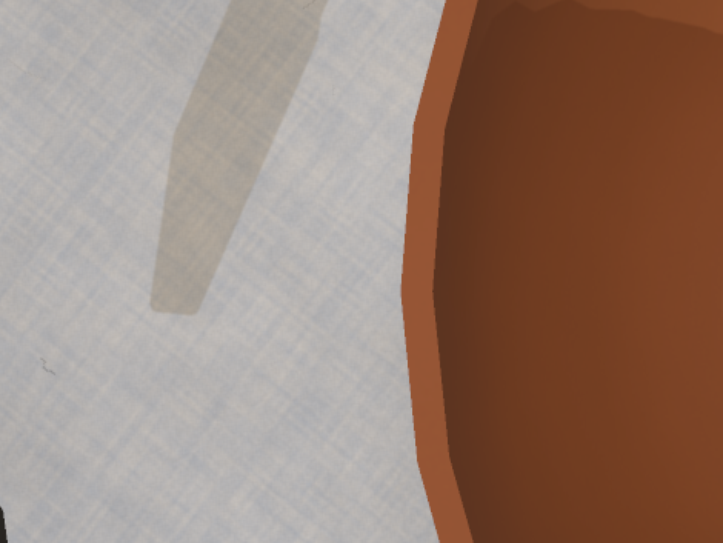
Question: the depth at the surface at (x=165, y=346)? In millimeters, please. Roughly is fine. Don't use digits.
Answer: One hundred twenty-eight millimetres.

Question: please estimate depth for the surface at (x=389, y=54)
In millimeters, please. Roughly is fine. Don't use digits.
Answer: One hundred twenty-nine millimetres.

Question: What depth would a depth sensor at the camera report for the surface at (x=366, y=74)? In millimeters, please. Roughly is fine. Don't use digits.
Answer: One hundred twenty-nine millimetres.

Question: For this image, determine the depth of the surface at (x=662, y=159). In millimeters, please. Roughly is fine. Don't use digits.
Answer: One hundred thirteen millimetres.

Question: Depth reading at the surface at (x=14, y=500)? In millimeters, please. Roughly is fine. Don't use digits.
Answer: One hundred twenty-eight millimetres.

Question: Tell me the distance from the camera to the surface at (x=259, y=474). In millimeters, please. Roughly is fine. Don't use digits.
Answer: One hundred twenty-four millimetres.

